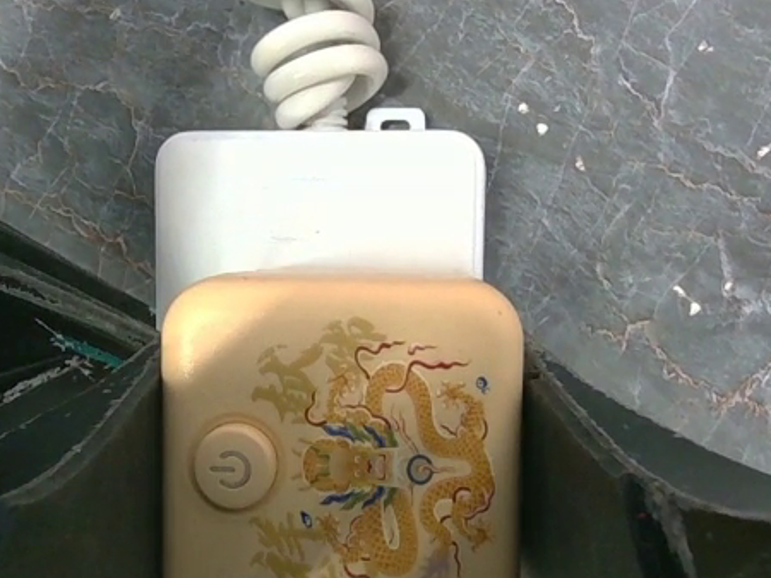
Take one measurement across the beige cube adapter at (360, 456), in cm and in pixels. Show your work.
Real size ≈ 5.4 cm
Endpoints: (164, 453), (517, 460)
Apparent size = √((517 − 164)² + (460 − 453)²) = 353 px
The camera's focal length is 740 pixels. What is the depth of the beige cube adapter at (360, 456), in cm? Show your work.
Distance = focal length × real size ÷ apparent size = 740 × 5.4 ÷ 353 = 11.3 cm
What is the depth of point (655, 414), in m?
0.19
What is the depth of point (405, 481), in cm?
11.0
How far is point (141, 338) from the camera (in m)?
0.15
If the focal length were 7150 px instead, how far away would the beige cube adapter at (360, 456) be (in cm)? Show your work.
Distance = focal length × real size ÷ apparent size = 7150 × 5.4 ÷ 353 = 109.4 cm
